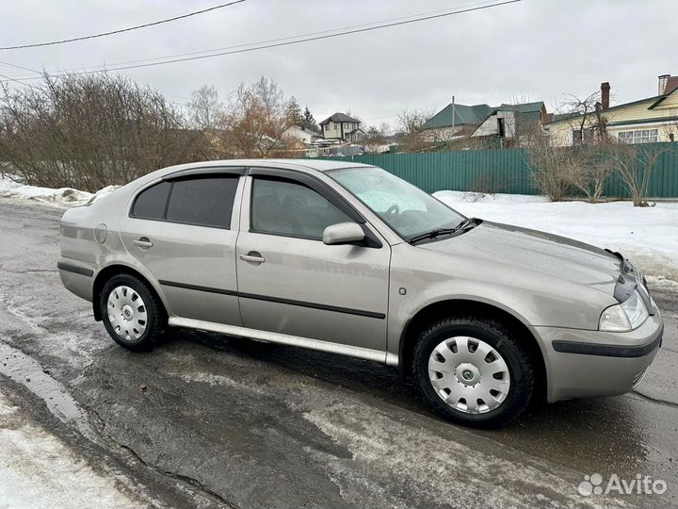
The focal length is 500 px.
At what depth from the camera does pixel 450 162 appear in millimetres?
18719

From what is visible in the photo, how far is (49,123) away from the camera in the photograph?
20.3 meters

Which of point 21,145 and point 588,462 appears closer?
point 588,462

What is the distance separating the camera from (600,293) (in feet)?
9.22

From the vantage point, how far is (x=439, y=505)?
245cm

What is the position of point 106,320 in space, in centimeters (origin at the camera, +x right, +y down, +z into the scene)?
(-205, 58, 441)

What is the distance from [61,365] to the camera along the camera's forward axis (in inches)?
164

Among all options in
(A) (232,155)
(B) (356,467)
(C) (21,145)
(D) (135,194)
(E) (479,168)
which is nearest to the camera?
(B) (356,467)

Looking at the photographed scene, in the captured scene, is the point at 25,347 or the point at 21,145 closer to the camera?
the point at 25,347

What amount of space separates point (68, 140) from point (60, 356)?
739 inches

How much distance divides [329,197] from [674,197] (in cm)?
1428

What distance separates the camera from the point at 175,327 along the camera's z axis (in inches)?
168

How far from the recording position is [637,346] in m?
2.76

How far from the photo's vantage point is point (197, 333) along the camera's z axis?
4.86 metres

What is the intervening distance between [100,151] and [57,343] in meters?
17.3

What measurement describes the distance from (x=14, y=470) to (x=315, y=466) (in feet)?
5.39

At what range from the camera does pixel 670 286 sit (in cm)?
633

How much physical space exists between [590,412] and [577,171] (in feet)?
40.5

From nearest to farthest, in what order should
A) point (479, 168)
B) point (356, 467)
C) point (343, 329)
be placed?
point (356, 467)
point (343, 329)
point (479, 168)

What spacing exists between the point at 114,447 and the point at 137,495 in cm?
56

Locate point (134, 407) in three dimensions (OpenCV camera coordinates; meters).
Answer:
(-1.42, 1.06, 3.46)

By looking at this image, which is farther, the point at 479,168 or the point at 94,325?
the point at 479,168

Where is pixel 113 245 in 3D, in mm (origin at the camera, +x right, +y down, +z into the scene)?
(-1935, -77, 4289)
